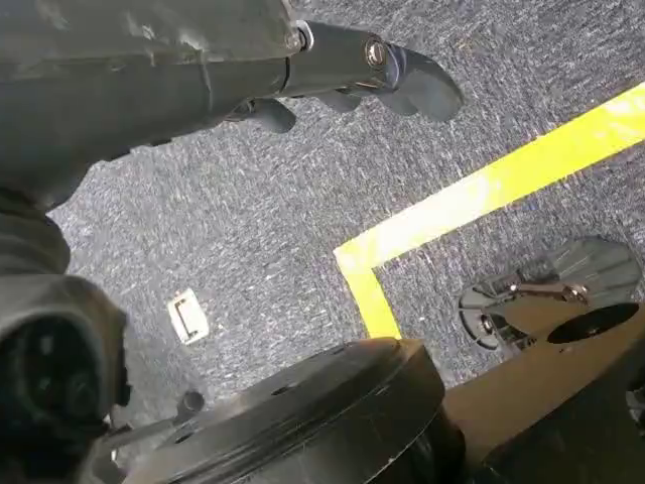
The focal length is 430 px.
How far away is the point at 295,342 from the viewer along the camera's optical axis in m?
0.864

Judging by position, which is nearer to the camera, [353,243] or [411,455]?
[411,455]

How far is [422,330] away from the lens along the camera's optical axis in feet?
2.258

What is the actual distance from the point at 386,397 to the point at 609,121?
0.564 meters

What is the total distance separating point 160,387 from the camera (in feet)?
3.820

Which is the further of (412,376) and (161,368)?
(161,368)

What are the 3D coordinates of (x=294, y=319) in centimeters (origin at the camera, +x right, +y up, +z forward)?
(-5.3, -15.3, 86.3)

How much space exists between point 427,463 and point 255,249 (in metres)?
0.822

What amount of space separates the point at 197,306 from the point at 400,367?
981 millimetres

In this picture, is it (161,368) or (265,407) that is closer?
(265,407)

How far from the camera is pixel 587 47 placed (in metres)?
0.524

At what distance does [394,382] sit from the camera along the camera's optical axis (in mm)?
120

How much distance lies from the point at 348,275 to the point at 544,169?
14.50 inches

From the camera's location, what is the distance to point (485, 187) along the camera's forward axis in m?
0.619

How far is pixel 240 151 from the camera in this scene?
946mm

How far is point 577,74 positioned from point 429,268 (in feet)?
1.117

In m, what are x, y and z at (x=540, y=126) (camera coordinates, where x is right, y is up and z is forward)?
(0.298, 0.158, 0.565)

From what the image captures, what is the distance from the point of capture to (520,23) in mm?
572

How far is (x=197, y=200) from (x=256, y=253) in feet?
0.762

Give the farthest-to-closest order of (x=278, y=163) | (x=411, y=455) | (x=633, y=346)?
(x=278, y=163) → (x=633, y=346) → (x=411, y=455)

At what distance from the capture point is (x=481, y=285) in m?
0.628

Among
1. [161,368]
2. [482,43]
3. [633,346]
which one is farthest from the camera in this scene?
[161,368]

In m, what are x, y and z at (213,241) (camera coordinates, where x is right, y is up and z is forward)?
(-0.247, 0.001, 1.008)
